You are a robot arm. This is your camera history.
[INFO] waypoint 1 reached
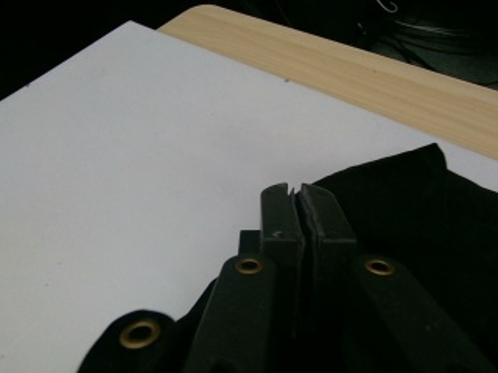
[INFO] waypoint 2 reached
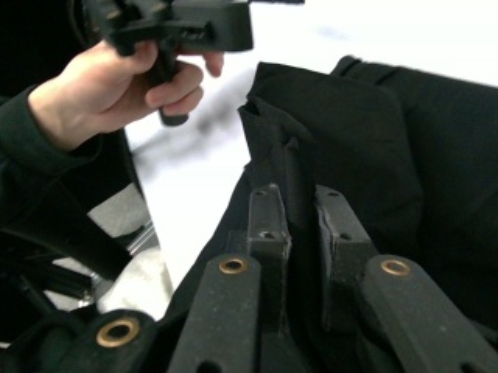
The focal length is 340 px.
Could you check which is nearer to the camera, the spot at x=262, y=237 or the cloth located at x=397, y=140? the spot at x=262, y=237
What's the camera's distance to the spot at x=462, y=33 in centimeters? 19.2 centimetres
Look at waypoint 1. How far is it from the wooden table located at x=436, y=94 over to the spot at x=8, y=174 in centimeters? 34.0 centimetres
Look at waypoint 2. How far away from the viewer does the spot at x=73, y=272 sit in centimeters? 138.0 centimetres
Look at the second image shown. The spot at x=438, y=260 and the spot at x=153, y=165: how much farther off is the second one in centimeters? 18.9 centimetres
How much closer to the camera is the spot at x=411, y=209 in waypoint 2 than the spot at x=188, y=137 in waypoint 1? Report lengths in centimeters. 10.6 centimetres
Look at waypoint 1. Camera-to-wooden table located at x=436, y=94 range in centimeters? 27.4 centimetres
